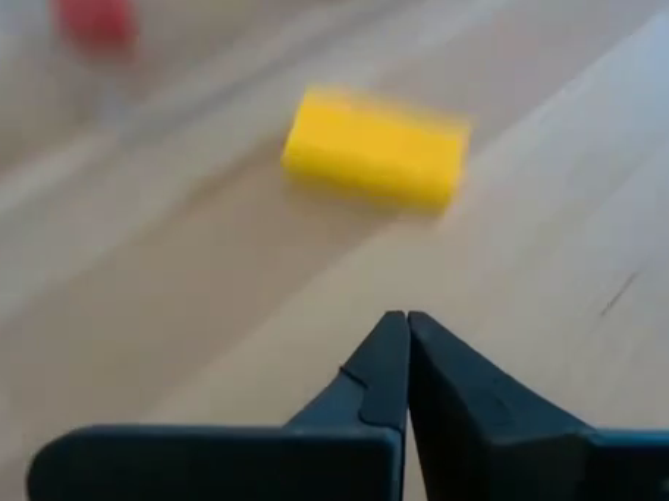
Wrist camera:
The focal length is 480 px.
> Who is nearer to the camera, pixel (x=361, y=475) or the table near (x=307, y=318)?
pixel (x=361, y=475)
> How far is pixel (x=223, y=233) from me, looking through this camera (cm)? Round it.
17
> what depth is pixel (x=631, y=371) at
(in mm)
163
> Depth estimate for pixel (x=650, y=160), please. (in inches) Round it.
8
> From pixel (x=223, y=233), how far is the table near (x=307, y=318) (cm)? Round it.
4
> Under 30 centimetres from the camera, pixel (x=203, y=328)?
yes
